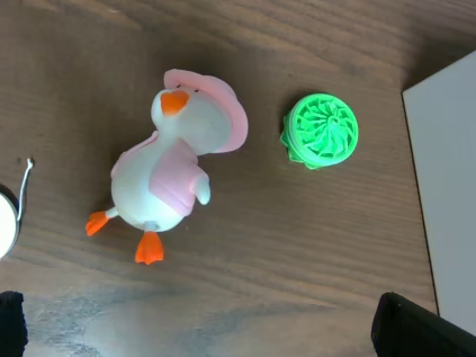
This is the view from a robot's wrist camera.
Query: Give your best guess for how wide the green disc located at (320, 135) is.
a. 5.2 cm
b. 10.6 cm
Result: a
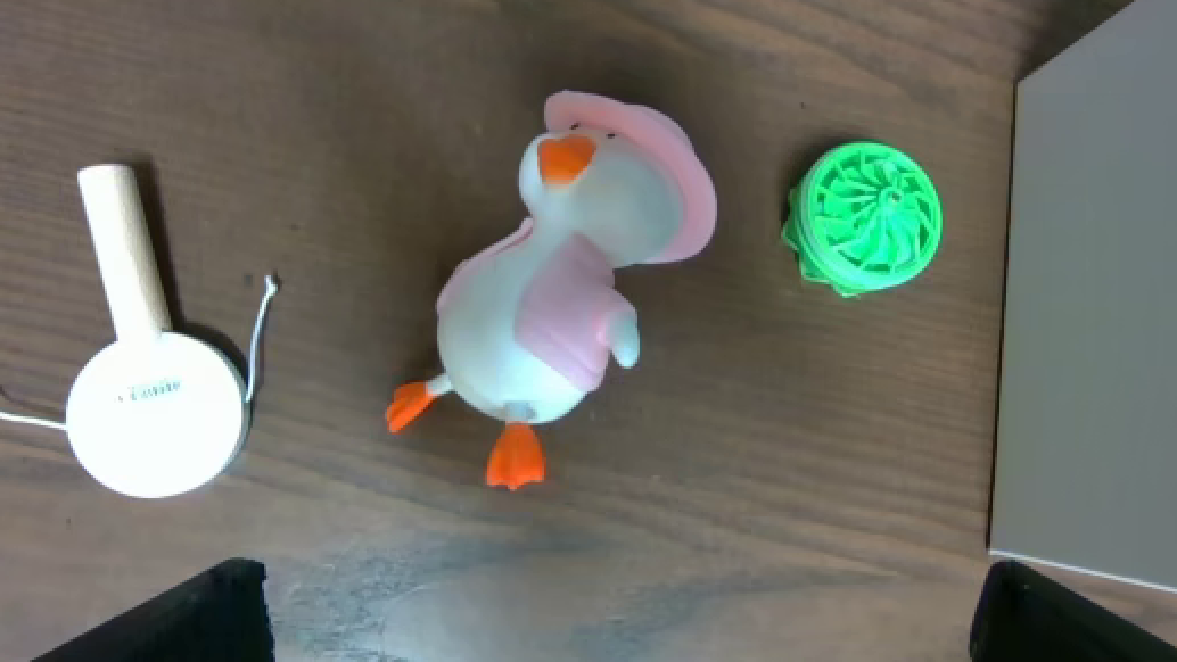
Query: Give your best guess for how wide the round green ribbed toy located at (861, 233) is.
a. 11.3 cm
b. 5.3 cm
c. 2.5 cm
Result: b
